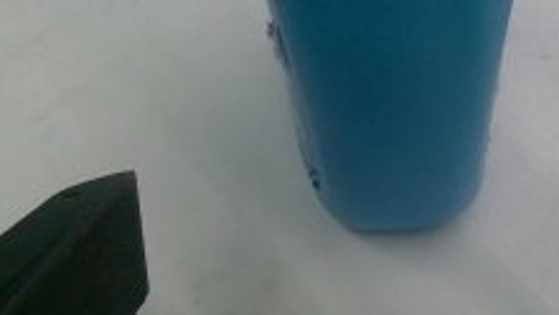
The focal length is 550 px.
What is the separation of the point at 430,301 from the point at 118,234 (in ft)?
0.315

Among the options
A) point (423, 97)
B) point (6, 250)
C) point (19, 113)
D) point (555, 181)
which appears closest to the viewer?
point (6, 250)

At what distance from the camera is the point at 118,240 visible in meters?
0.088

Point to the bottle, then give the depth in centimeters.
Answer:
(390,36), 10.5 centimeters

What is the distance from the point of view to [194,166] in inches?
7.91

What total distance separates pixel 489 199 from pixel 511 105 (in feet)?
0.124

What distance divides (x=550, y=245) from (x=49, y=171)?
178mm

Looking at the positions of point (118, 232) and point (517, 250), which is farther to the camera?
point (517, 250)

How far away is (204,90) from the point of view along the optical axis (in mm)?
224

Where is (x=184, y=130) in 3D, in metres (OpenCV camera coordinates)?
(-0.035, -0.010, 0.213)

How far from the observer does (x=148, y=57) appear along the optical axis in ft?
0.798

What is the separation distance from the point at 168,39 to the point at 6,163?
81 millimetres

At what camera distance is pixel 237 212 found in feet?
0.606

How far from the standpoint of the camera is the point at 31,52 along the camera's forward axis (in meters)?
0.262

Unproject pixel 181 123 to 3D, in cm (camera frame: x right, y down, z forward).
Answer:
(-3.6, -1.3, 21.6)

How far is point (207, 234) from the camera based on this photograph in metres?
0.183

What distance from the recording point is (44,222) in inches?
3.21

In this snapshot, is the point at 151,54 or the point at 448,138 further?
the point at 151,54
